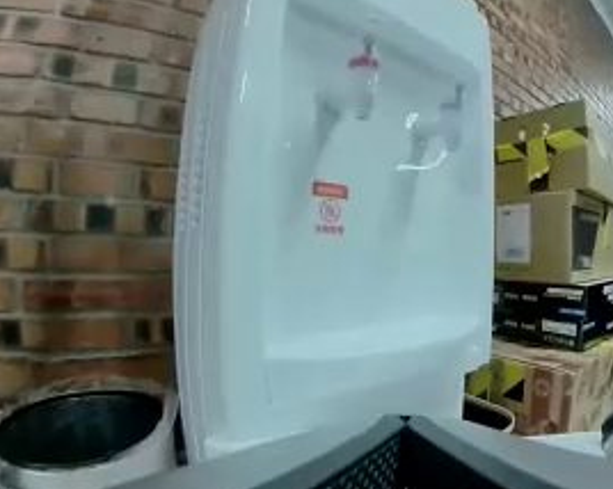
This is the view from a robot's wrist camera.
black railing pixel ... Black railing not found.
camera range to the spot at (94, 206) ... 54.6 centimetres.
